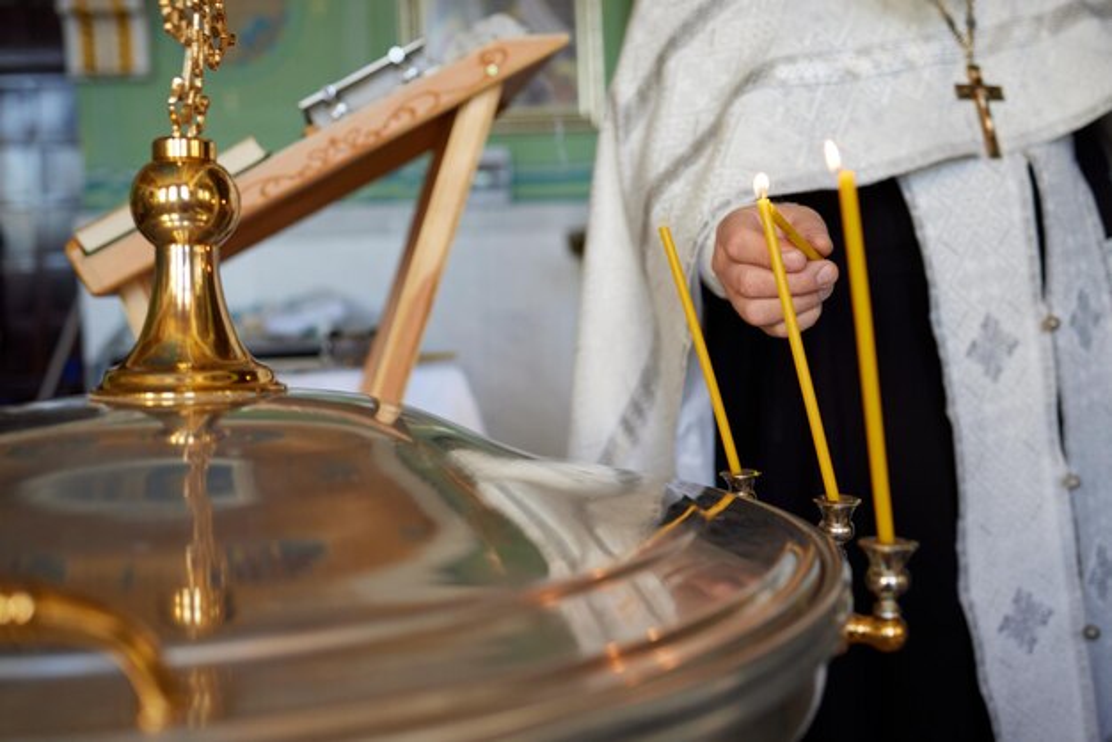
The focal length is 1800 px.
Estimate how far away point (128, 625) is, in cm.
75.6
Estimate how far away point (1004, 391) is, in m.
1.579
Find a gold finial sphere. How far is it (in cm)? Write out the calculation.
Pixel: (185, 194)
Endpoints: (162, 139), (205, 244)
Size in the image = √((205 - 162)² + (244 - 139)²) = 113 px
True size ≈ 6.0 cm
Distance = focal length · true size / size in the image = 1800 · 6.0 / 113 = 95.6 cm
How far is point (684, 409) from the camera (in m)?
1.693
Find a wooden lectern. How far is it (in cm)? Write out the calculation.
Pixel: (350, 165)
Endpoints: (130, 322), (567, 41)
Size in the image = √((567 - 130)² + (322 - 41)²) = 520 px
True size ≈ 47.5 cm
Distance = focal length · true size / size in the image = 1800 · 47.5 / 520 = 164.4 cm
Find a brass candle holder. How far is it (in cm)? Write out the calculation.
Pixel: (876, 577)
Endpoints: (846, 496), (896, 650)
Size in the image = √((896 - 846)² + (650 - 496)²) = 162 px
True size ≈ 8.0 cm
Distance = focal length · true size / size in the image = 1800 · 8.0 / 162 = 88.9 cm
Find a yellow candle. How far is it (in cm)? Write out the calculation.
Pixel: (865, 350)
Endpoints: (834, 144), (887, 542)
Size in the image = √((887 - 834)² + (542 - 144)²) = 402 px
True size ≈ 19.2 cm
Distance = focal length · true size / size in the image = 1800 · 19.2 / 402 = 86.0 cm
